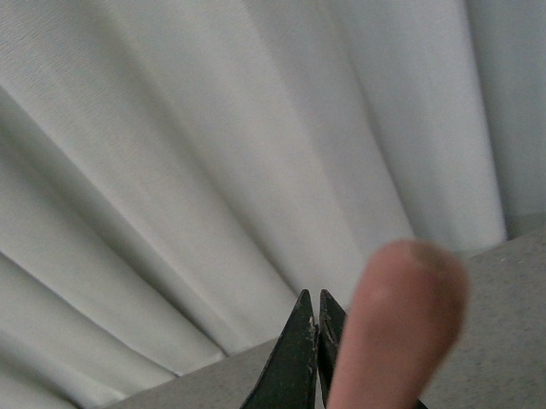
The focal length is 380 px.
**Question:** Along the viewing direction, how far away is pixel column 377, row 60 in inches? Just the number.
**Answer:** 14.3

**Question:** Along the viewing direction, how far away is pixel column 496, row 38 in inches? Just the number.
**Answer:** 14.9

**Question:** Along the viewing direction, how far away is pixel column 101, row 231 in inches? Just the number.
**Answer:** 16.7

